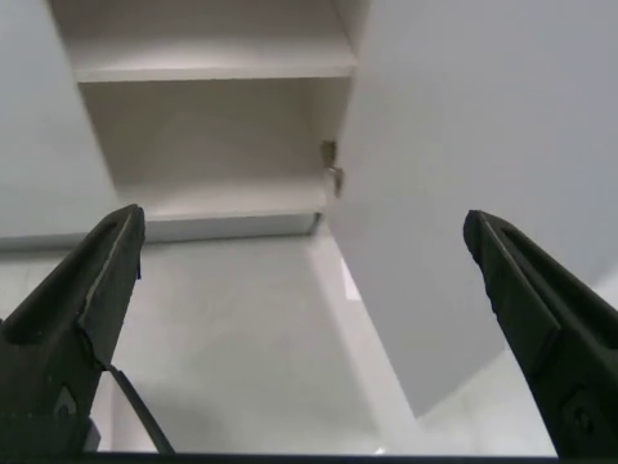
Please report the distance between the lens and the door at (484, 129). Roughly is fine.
0.37 meters.
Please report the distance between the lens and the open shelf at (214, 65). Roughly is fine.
0.53 meters.
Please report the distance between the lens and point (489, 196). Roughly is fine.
0.38 meters.
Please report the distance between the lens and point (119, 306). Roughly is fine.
0.10 meters.
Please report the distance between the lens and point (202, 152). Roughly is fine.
0.82 meters.
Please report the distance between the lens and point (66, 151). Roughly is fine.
0.57 meters.
